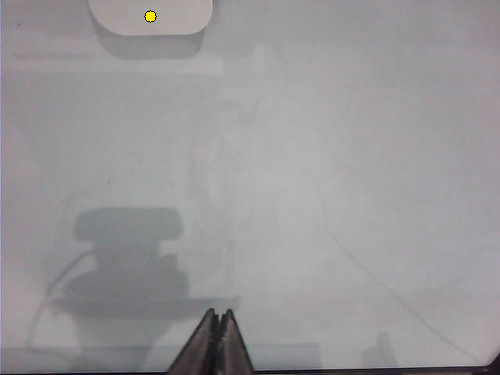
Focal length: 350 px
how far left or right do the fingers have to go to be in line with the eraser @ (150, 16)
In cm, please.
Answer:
4.7 centimetres left.
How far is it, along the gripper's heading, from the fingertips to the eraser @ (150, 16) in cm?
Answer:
13.6 centimetres.
